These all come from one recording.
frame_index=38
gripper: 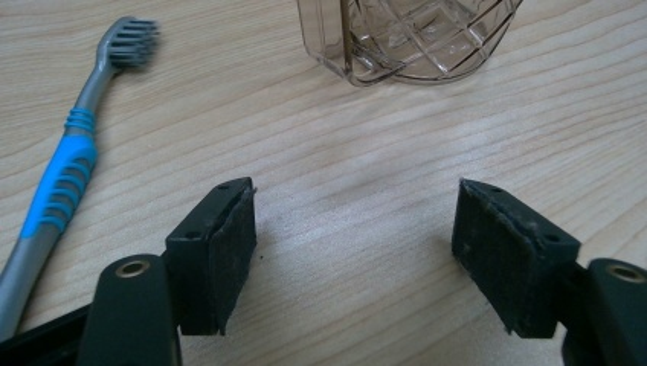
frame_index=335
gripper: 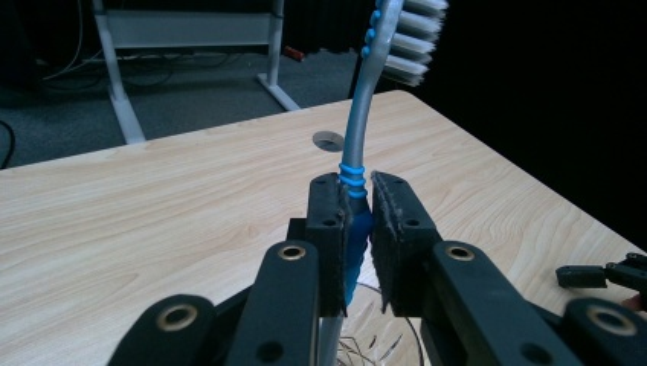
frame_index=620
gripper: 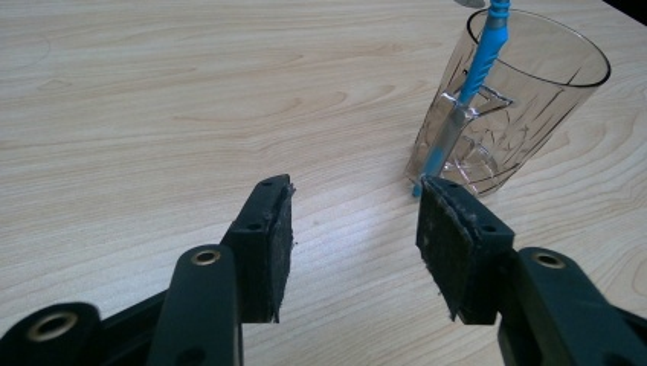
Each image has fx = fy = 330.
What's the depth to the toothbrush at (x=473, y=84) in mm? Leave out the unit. 162
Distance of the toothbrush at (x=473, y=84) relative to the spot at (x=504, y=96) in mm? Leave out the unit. 18
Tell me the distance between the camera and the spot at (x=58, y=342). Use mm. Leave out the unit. 50
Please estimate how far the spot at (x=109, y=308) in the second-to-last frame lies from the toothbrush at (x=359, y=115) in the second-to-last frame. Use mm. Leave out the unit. 259
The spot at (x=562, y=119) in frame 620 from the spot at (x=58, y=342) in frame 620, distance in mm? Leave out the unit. 217
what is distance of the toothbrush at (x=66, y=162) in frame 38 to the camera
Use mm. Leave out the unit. 106
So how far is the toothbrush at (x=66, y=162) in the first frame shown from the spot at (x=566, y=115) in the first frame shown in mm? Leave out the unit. 186
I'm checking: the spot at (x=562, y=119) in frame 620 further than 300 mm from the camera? No
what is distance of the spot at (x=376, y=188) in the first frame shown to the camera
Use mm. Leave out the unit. 117
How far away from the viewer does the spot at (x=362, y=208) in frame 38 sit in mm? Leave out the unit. 113
